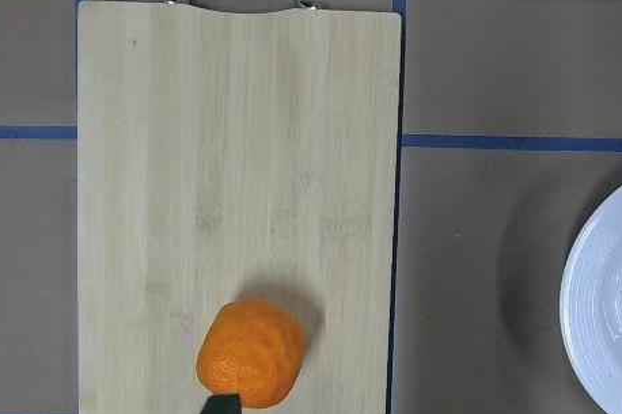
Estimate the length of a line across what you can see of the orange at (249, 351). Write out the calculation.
Physical span ≈ 6.9 cm
Edge pixels: (208, 333), (297, 372)
Apparent span = √((297 - 208)² + (372 - 333)²) = 97 px
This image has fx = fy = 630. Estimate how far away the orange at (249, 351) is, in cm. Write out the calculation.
Depth = focal length · physical span / apparent span = 630 · 6.9 / 97 = 44.8 cm
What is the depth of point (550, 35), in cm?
47.8
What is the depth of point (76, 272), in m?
0.495
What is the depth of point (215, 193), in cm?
47.6
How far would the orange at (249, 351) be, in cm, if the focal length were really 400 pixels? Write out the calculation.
Depth = focal length · physical span / apparent span = 400 · 6.9 / 97 = 28.5 cm
